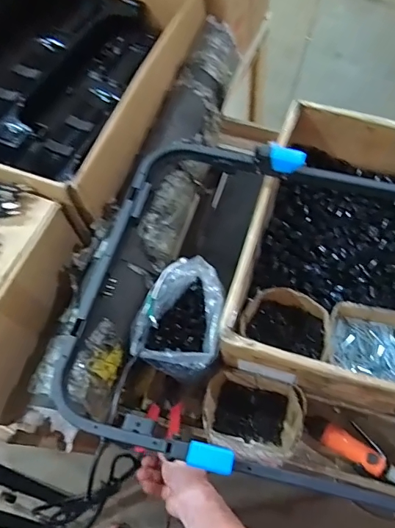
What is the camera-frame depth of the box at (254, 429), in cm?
76.6
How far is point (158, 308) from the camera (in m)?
0.681
